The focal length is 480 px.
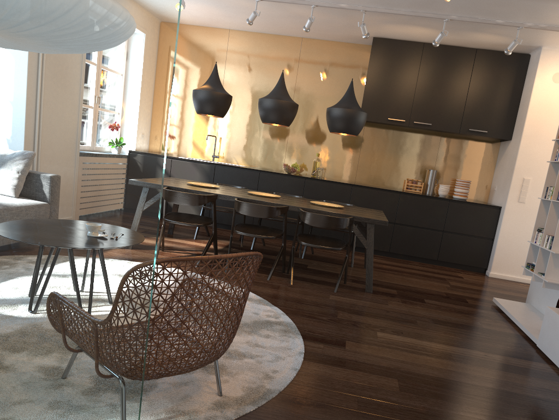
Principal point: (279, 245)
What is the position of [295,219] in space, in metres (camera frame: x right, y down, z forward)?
(0.19, -0.32, 5.82)

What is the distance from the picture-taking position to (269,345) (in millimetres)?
2856

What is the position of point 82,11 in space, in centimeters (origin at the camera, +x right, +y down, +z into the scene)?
(-36, -43, 89)

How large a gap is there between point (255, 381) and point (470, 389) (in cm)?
122

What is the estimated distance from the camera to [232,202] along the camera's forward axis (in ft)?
21.9

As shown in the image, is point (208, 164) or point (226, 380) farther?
point (208, 164)

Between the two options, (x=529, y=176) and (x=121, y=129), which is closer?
(x=121, y=129)

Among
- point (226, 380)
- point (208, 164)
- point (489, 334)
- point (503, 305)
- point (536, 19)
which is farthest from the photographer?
point (208, 164)

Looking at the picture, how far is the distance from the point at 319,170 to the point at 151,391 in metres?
5.09

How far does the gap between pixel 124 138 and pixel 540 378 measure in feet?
9.82

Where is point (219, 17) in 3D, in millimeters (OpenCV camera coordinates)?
(-803, -3045, 6426)

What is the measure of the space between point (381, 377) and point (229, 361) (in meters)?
0.85

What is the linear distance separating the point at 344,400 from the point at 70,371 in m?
1.60

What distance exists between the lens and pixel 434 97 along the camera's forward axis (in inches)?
246

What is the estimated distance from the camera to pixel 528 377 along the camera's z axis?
2.98m

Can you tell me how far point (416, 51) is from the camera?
6.20m

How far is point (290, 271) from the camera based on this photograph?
4.83 meters

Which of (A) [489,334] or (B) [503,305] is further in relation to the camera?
(B) [503,305]

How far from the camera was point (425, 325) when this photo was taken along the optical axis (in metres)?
3.73

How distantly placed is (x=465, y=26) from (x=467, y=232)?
245 centimetres

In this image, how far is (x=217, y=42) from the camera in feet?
23.1

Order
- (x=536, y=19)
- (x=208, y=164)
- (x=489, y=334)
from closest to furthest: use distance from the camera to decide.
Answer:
1. (x=489, y=334)
2. (x=536, y=19)
3. (x=208, y=164)

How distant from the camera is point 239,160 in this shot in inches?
286
